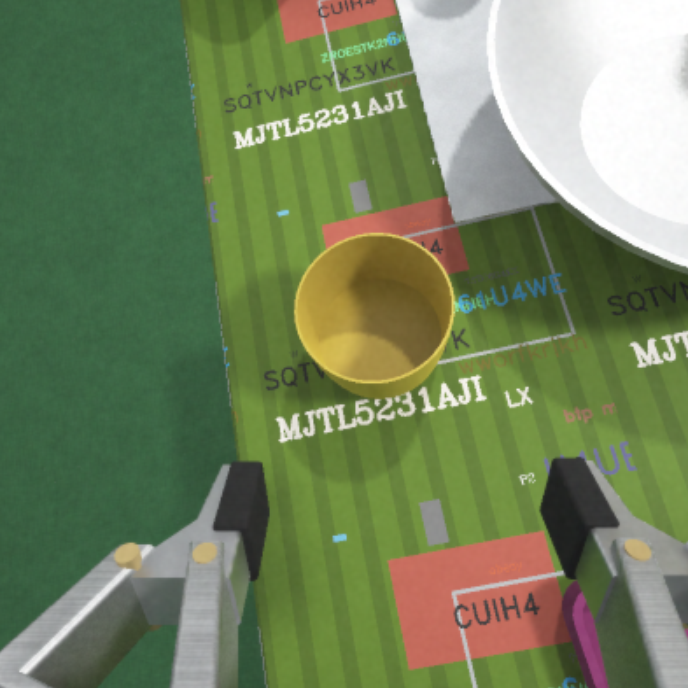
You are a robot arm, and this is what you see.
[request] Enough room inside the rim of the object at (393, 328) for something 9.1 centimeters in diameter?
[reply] No.
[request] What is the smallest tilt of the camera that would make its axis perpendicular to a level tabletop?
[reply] 18 deg.
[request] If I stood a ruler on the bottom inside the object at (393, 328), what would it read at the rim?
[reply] 3.8 centimeters.
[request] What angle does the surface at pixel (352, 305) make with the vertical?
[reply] 90 deg.
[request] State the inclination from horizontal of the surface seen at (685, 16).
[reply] 33 deg.
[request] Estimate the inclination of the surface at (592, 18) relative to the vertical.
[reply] 53 deg.
